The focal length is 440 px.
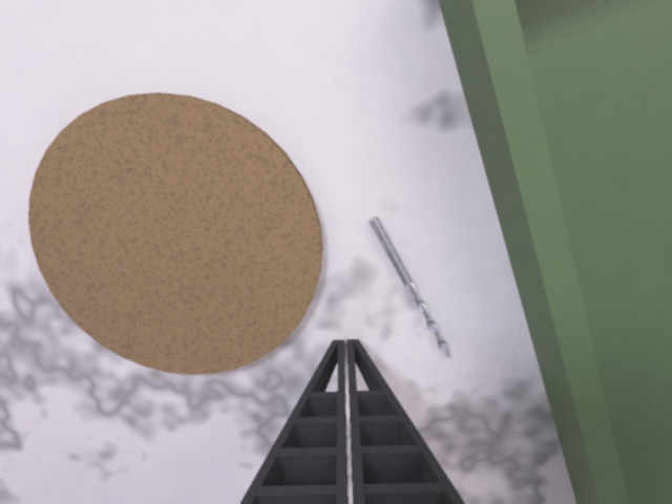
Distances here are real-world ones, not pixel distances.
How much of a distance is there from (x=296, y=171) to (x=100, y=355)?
0.311 feet

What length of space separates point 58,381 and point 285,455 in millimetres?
107

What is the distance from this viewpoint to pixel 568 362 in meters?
0.111

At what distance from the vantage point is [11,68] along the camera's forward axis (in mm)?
120

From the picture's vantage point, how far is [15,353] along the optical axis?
151 mm

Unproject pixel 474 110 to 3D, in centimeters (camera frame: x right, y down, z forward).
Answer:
(3.6, -3.7, 11.3)

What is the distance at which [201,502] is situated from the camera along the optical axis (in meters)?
0.169

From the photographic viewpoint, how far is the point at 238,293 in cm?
13.5

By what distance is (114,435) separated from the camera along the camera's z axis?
0.526 ft

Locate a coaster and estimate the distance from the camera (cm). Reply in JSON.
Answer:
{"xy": [175, 233], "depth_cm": 12.9}

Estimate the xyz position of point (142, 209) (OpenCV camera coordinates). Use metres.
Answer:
(-0.057, -0.012, 0.127)

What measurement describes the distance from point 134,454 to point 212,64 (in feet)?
0.461

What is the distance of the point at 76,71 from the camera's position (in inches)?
4.71

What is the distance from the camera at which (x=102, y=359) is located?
0.150 meters

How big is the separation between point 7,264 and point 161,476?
0.094 m
